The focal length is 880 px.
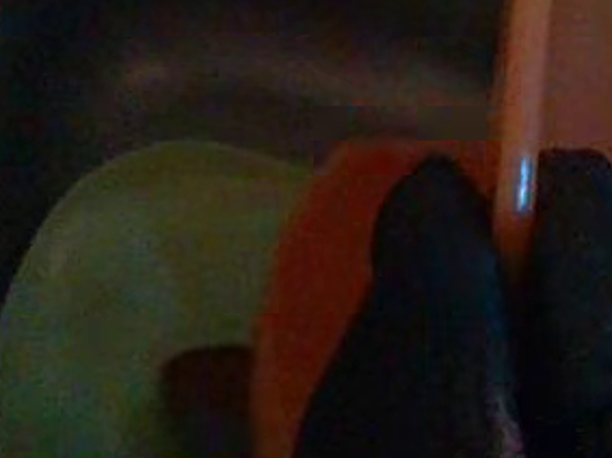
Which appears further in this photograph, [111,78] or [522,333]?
[111,78]

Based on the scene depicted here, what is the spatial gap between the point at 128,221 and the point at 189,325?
42mm

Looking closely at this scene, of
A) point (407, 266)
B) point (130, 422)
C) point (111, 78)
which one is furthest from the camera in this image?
point (111, 78)

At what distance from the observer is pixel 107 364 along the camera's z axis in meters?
0.28

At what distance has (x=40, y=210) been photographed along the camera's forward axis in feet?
0.96

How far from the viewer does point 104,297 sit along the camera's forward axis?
0.29 meters

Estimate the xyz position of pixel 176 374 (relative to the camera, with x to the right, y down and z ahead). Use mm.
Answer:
(-39, 45, 286)

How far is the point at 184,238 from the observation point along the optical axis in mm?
314

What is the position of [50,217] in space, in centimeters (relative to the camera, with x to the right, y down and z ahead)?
(-8.0, -0.5, 29.3)

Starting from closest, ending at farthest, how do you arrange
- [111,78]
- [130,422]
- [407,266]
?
[407,266] → [130,422] → [111,78]

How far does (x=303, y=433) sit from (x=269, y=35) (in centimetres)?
30.4

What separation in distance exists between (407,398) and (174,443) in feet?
0.72

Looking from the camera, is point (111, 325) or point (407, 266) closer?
point (407, 266)

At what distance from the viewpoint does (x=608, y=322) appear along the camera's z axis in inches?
2.67

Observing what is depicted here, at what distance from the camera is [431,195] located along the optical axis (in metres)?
0.08

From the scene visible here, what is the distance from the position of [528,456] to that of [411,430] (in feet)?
0.04

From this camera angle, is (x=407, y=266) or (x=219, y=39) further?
(x=219, y=39)

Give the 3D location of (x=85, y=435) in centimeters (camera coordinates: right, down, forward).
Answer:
(-6.1, 5.8, 26.5)

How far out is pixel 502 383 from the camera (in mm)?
65

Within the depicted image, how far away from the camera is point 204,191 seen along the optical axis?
0.33 meters

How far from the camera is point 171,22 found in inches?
13.14
